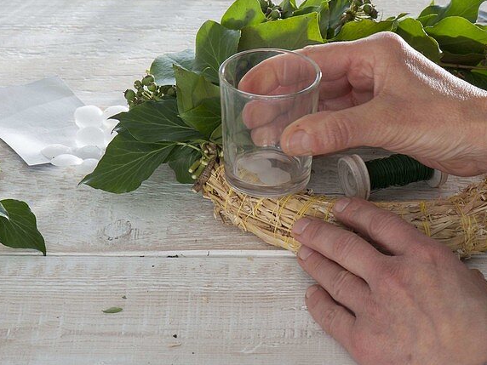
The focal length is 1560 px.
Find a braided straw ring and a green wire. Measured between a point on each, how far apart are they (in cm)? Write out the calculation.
Braided straw ring: pixel (433, 219), depth ≈ 92.6 cm
Green wire: pixel (396, 172), depth ≈ 96.9 cm
Offset across the image ≈ 3.1 cm
Depth offset = 96.9 - 92.6 = 4.3 cm
Total distance = sqrt(offset across the image^2 + depth offset^2) = sqrt(3.1^2 + 4.3^2) = 5.3 cm
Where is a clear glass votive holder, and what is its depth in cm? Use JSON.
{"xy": [265, 119], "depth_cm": 91.6}
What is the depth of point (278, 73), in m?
0.932
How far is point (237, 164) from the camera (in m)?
0.938
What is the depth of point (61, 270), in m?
0.928
